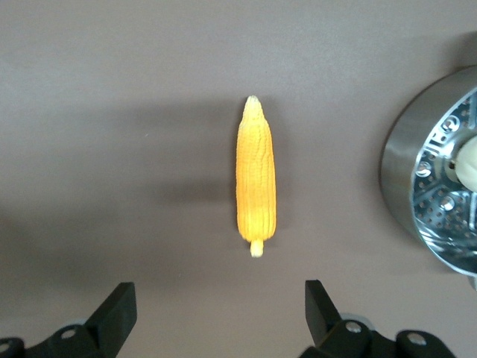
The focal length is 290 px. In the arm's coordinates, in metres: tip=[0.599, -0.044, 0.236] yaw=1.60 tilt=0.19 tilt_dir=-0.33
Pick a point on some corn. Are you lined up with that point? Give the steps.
Corn: pixel (256, 180)
Spot straight below the gripper: (240, 182)
Gap right in the image ≈ 0.019 m
Gap up in the image ≈ 0.004 m
Image right, in the arm's axes = (cos(yaw), sin(yaw)) = (cos(1.60), sin(1.60)) = (-0.029, 1.000)
Image up, in the arm's axes = (-sin(yaw), cos(yaw)) = (-1.000, -0.029)
Move = gap right × image right + gap up × image up = 0.019 × (-0.029, 1.000) + 0.004 × (-1.000, -0.029) = (-0.005, 0.019) m
New position = tip + move = (0.599, -0.044) + (-0.005, 0.019) = (0.594, -0.025) m
Length of the move = √((-0.005)² + 0.019²) = 0.01965 m
Lined up (within 0.02 m)? 0.01965 < 0.02, so yes
